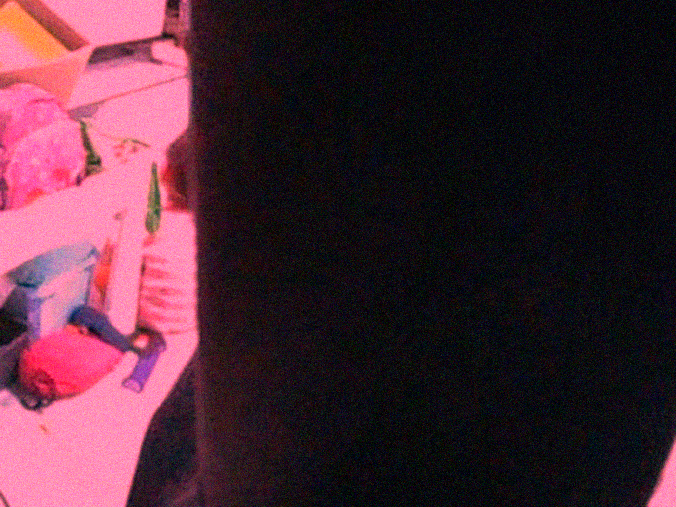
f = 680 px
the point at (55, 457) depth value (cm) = 104.5
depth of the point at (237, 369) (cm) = 6.9
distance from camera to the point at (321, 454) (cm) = 7.0
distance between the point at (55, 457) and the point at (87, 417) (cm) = 9.9
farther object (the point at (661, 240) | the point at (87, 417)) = point at (87, 417)
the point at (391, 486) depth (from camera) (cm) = 7.1
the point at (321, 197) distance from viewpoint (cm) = 6.1
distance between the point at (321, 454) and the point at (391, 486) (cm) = 0.8
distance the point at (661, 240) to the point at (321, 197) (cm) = 3.0
